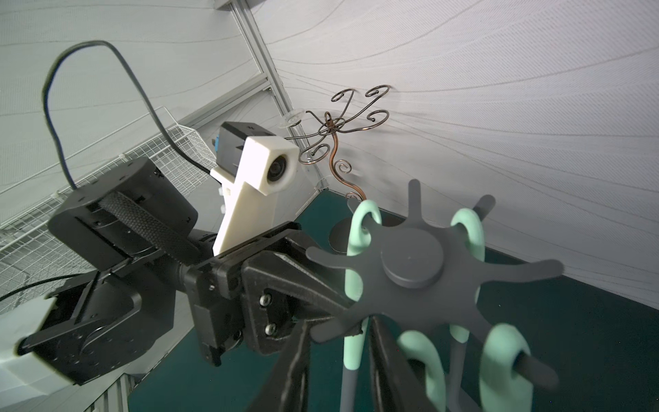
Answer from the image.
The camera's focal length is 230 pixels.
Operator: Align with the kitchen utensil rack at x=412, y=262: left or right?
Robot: Right
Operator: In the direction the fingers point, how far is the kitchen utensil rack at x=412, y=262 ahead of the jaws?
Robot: Roughly 2.4 cm
